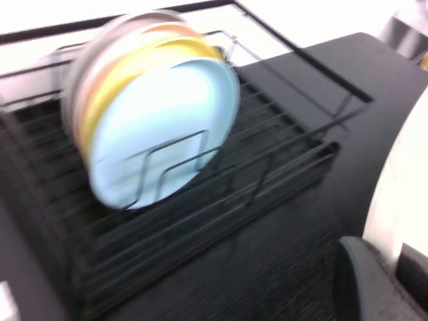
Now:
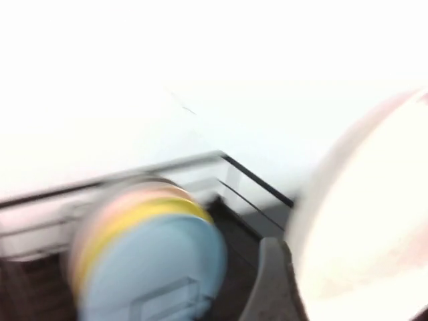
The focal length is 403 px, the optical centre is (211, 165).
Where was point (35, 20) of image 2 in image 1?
out of view
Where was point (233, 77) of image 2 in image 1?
out of view
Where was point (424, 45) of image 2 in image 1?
out of view
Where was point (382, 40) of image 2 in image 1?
out of view
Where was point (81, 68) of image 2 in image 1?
out of view
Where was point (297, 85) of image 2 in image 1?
out of view
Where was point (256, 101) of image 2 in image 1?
out of view
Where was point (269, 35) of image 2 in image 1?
out of view
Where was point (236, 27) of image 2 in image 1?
out of view
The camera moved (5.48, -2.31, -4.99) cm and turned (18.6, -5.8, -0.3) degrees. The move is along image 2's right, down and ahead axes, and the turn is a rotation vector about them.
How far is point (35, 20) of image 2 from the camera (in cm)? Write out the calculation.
Same point in image 1: out of view, so can't triangulate
Depth ≈ 47.4 cm
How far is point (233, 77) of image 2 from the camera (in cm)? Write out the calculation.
Same point in image 1: out of view, so can't triangulate
Depth ≈ 69.0 cm
